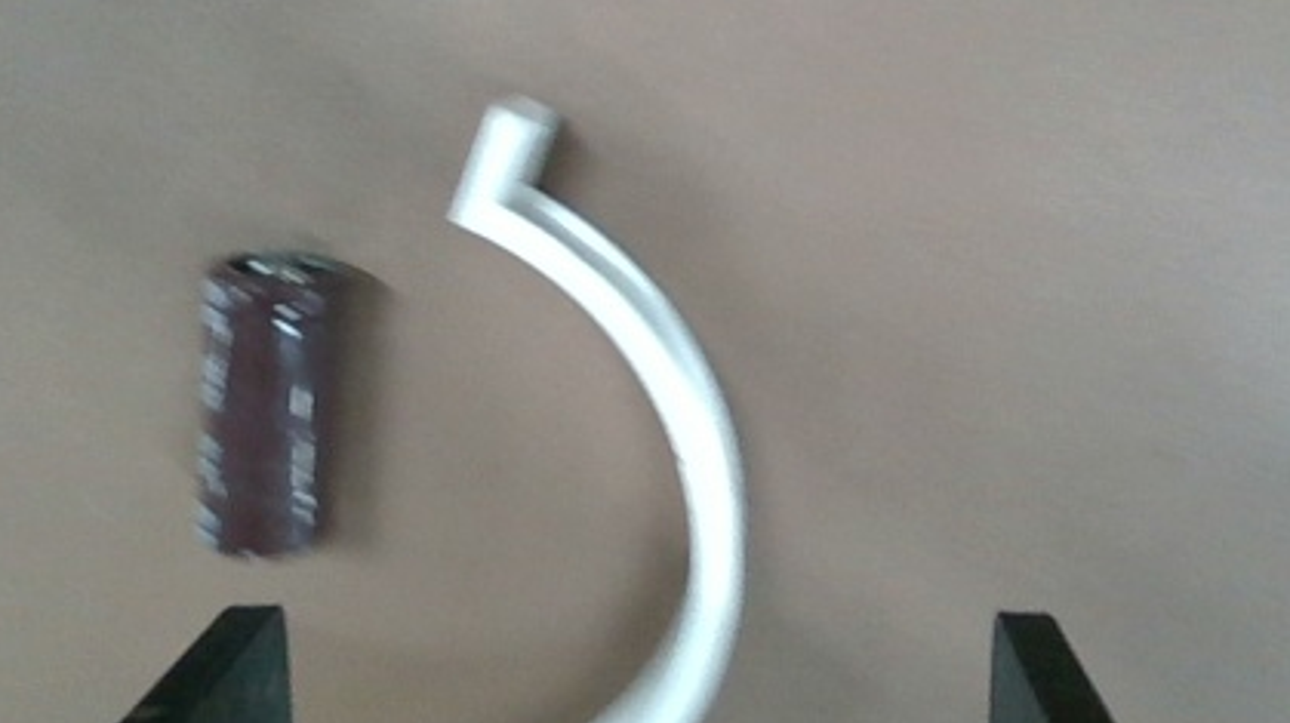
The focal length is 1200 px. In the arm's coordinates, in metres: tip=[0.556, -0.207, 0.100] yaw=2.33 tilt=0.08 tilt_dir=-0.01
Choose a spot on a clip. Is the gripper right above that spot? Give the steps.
Clip: pixel (712, 493)
Spot straight below the gripper: (686, 469)
Offset right in the image ≈ 0.006 m
Offset up in the image ≈ -0.006 m
Image right, in the arm's axes = (cos(yaw), sin(yaw)) = (cos(2.33), sin(2.33)) = (-0.688, 0.725)
Image up, in the arm's axes = (-sin(yaw), cos(yaw)) = (-0.725, -0.688)
Move = offset right × image right + offset up × image up = 0.006 × (-0.688, 0.725) + (-0.006) × (-0.725, -0.688) = (0.000, 0.008) m
Target = tip + move = (0.556, -0.207) + (0.000, 0.008) = (0.556, -0.199) m
Distance to move = √(0.000² + 0.008²) = 0.008 m
Lined up (within 0.02 m)? 0.008 < 0.02, so yes
